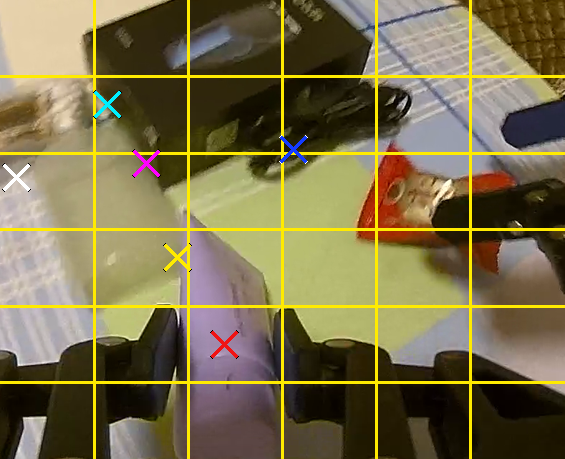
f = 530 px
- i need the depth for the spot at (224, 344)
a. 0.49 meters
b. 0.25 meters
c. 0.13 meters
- c.
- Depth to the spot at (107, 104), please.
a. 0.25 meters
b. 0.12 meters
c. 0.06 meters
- a.
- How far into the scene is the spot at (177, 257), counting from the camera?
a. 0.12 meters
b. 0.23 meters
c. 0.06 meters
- b.
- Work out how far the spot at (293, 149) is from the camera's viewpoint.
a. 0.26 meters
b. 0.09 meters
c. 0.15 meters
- a.
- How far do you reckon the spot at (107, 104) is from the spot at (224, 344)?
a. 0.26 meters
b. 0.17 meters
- b.
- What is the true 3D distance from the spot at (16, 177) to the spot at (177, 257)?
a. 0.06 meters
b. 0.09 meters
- b.
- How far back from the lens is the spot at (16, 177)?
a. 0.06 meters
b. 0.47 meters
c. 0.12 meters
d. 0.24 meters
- d.
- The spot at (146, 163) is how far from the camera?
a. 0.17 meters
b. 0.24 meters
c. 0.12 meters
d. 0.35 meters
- b.
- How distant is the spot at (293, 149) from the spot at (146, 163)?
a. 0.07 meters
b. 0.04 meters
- a.
